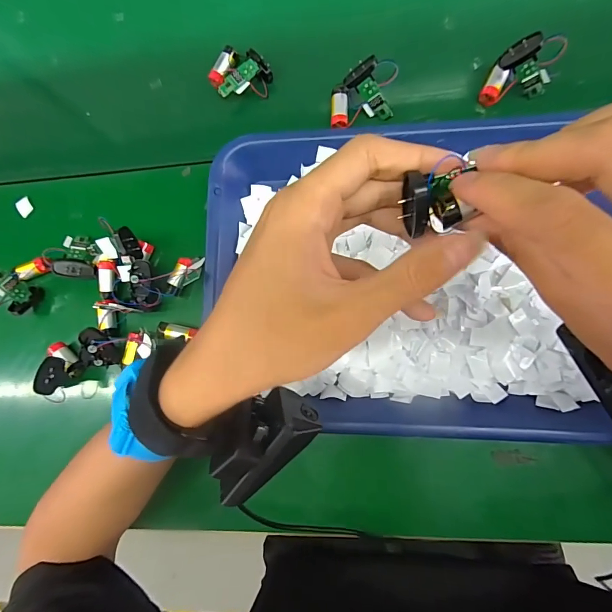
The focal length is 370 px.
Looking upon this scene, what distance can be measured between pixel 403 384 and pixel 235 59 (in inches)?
13.59

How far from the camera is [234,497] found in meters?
0.206

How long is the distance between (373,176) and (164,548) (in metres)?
1.220

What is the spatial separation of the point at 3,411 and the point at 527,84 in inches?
22.37

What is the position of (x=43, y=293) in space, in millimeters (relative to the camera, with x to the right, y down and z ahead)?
(-266, -13, 379)

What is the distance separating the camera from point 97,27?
16.01 inches

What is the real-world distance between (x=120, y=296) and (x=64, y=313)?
0.090 metres

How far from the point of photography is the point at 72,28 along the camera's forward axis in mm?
407

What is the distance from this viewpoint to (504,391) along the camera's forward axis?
301 mm

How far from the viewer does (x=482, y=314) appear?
30.4 centimetres

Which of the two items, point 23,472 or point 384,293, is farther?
point 23,472

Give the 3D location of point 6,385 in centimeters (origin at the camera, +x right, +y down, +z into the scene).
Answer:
(-29.6, 7.8, 36.9)

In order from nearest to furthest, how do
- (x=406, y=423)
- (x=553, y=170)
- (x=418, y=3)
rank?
(x=553, y=170)
(x=406, y=423)
(x=418, y=3)

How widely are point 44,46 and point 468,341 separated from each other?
53.1cm

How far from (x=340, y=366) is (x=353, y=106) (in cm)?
23.8

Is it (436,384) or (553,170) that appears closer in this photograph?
(553,170)

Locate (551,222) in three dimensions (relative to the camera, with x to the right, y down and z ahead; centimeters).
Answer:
(7.9, -2.7, 12.0)

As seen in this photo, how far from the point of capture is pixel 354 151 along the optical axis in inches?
6.05

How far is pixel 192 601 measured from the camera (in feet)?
3.466

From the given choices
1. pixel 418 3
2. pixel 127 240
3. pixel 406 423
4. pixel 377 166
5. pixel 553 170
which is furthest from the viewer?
pixel 418 3

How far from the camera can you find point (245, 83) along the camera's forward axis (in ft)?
1.168

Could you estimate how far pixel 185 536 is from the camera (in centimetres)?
109.2

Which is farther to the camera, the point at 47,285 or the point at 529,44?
the point at 47,285
